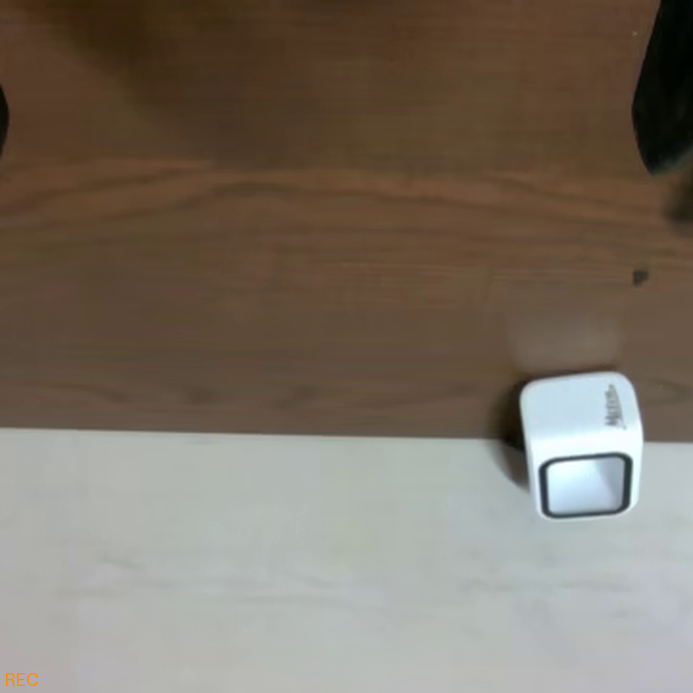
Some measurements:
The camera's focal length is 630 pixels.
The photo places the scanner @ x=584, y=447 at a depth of 0.475 metres.
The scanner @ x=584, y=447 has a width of 0.087 metres.
